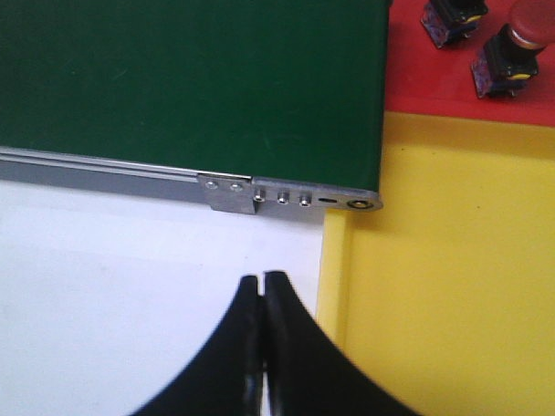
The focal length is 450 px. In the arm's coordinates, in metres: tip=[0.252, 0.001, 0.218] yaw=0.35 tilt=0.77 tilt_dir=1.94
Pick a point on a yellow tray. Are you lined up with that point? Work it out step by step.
Yellow tray: pixel (436, 297)
Spot straight below the gripper: (277, 353)
Offset right in the picture: about 0.109 m
Offset up in the picture: about 0.035 m
Picture right, in the arm's axes = (cos(yaw), sin(yaw)) = (cos(0.35), sin(0.35)) = (0.939, 0.343)
Picture up, in the arm's axes = (-sin(yaw), cos(yaw)) = (-0.343, 0.939)
Move = offset right * picture right + offset up * picture up = 0.109 * (0.939, 0.343) + 0.035 * (-0.343, 0.939) = (0.090, 0.070) m
New position = tip + move = (0.252, 0.001) + (0.090, 0.070) = (0.342, 0.071) m
Length of the move = sqrt(0.090^2 + 0.070^2) = 0.114 m
Lined up (within 0.02 m)? 0.114 >= 0.02, so no
